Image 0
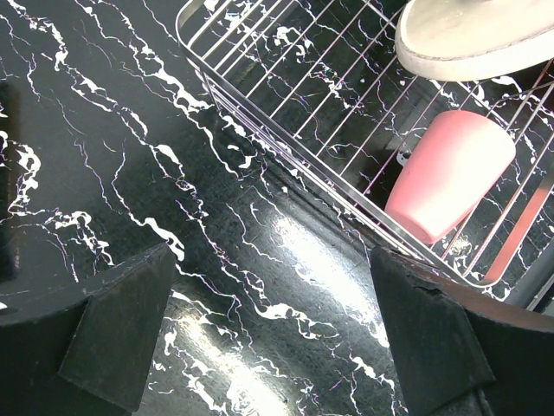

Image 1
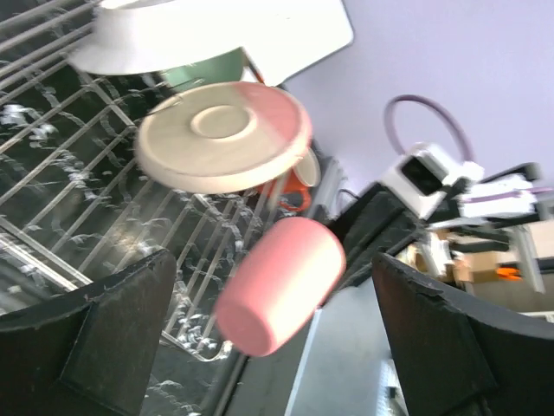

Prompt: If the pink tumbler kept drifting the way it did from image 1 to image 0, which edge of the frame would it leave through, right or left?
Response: Right

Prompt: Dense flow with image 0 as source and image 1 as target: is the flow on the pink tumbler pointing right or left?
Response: Left

